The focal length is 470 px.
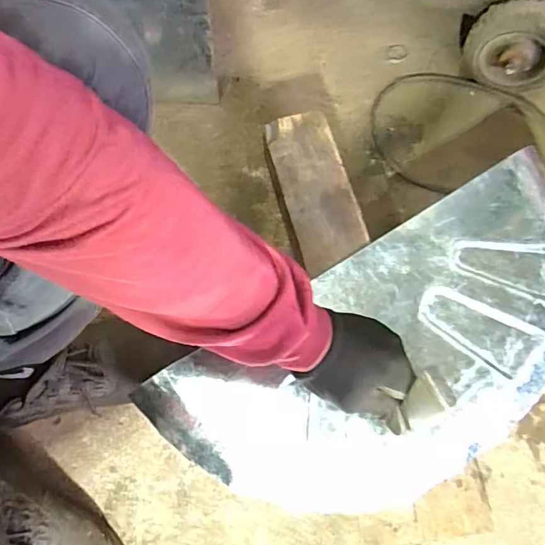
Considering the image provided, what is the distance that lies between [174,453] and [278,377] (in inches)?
8.18

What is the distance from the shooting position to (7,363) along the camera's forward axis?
18.06 inches

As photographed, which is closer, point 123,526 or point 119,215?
point 119,215

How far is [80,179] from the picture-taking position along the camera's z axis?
25.0cm

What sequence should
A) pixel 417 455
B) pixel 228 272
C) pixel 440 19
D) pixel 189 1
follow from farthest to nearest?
pixel 440 19 > pixel 189 1 > pixel 417 455 > pixel 228 272

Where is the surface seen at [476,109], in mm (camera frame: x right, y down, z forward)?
(325, -259, 767)

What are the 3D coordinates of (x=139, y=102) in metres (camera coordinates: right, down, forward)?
(-0.098, -0.124, 0.350)

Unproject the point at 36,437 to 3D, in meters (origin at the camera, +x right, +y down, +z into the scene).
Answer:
(-0.319, 0.224, 0.625)

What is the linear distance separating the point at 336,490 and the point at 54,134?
1.435 feet

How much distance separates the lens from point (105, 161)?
0.252 metres

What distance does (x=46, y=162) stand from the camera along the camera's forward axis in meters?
0.235

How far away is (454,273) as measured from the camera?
21.75 inches

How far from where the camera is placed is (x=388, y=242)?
0.568 meters

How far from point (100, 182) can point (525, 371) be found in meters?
0.483

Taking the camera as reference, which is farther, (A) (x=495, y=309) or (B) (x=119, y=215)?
(A) (x=495, y=309)

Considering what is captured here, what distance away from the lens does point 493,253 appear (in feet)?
1.830

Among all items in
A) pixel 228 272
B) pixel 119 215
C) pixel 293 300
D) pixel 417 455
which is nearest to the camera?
pixel 119 215

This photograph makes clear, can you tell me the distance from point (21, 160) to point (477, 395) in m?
0.488

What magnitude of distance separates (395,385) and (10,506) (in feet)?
1.418

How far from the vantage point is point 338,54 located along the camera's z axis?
32.85 inches

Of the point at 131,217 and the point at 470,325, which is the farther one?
the point at 470,325

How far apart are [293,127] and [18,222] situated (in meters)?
0.454

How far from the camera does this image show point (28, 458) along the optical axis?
2.027ft
